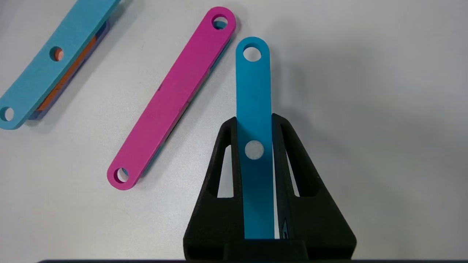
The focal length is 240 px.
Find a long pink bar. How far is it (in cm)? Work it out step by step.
Location: (189, 71)
Edge pixels: (157, 89), (185, 107)
Apparent size = sqrt((185 - 157)**2 + (107 - 89)**2) = 33 px
True size ~ 2.0 cm
Distance from the camera = focal length * true size / apparent size = 240 * 2.0 / 33 = 14.5 cm
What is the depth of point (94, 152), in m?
0.160
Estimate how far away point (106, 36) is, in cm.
15.8
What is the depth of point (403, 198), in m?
0.146
